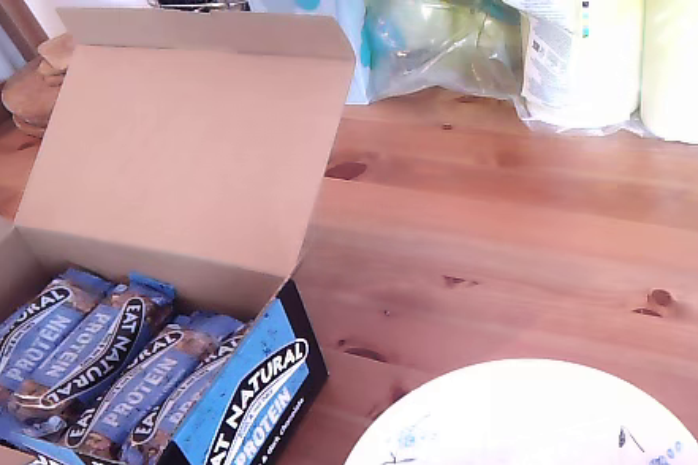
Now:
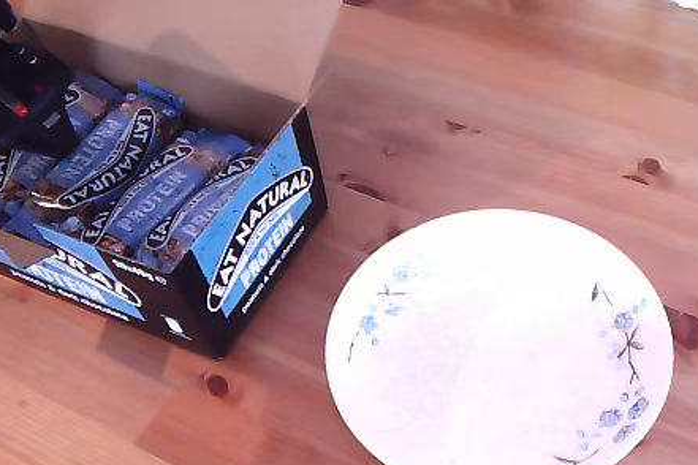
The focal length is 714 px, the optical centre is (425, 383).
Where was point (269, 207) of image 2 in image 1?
[262, 385]
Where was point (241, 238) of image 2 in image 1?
[232, 420]
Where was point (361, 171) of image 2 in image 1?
[360, 335]
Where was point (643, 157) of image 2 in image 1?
[651, 289]
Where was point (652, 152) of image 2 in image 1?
[660, 283]
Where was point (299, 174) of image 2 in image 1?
[293, 347]
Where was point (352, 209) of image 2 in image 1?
[353, 374]
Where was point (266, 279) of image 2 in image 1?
[264, 459]
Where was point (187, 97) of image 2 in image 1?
[178, 283]
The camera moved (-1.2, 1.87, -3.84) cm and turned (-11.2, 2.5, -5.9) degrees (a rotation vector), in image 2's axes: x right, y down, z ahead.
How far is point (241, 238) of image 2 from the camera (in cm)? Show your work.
Match in image 1: (232, 420)
Lens distortion: small
Corrected for the turn = (232, 420) rotated by (11.2, -2.5, 5.9) degrees = (200, 257)
Shift in x = 200 - 241 = -41 px
Pixels from centre = 200 - 425 = -225 px
Depth = (focal length · move right - pixels from centre · move ahead) / shift = (714 · (-1.2) - (-225) · (-3.84)) / (-41) = (-856.8 - 864) / (-41) = -1720.8 / (-41) = 42.0 cm
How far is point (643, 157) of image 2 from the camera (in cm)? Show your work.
Match in image 1: (651, 289)
Lens distortion: small
Corrected for the turn = (651, 289) rotated by (11.2, -2.5, 5.9) degrees = (642, 167)
Shift in y = 167 - 157 = 10 px
Pixels from centre = 167 - 383 = -216 px
Depth = (focal length · move down - pixels from centre · move ahead) / shift = (714 · 1.87 - (-216) · (-3.84)) / 10 = (1335.18 - 829.44) / 10 = 505.74 / 10 = 50.6 cm
